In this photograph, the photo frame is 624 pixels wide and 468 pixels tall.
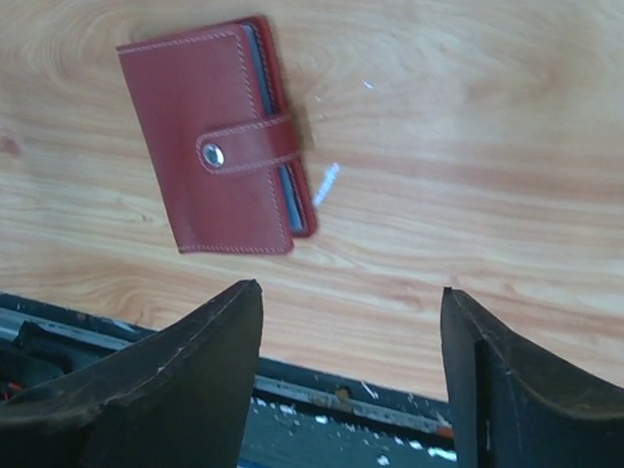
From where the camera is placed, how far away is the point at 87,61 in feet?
0.950

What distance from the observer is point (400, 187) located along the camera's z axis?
0.238m

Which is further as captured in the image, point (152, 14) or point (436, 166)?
point (152, 14)

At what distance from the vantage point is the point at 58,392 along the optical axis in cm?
7.9

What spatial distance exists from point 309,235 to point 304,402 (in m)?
0.124

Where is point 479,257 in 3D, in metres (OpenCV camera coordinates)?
(0.074, 0.010, 0.235)

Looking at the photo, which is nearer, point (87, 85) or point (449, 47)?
point (449, 47)

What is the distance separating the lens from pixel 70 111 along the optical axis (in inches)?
12.23

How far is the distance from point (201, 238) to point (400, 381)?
12.7 cm

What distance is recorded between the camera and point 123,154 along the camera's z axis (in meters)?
0.307

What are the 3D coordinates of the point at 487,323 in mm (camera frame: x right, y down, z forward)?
(36, 18, 107)

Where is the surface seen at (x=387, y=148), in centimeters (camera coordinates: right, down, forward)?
(3.3, -3.7, 23.3)

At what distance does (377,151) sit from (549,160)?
0.236 feet

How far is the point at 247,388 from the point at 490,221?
136 millimetres

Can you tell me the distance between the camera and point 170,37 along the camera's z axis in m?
0.239

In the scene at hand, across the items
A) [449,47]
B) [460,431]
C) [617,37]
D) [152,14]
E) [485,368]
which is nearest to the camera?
[485,368]

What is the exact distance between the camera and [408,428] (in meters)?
0.303

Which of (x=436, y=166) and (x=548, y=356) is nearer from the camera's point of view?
(x=548, y=356)

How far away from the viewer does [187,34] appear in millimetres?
234

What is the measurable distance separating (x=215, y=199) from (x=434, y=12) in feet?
0.422

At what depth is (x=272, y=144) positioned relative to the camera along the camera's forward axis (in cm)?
23.7

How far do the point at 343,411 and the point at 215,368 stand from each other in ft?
0.766

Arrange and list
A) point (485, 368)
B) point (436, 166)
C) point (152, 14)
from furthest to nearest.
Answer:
point (152, 14) → point (436, 166) → point (485, 368)
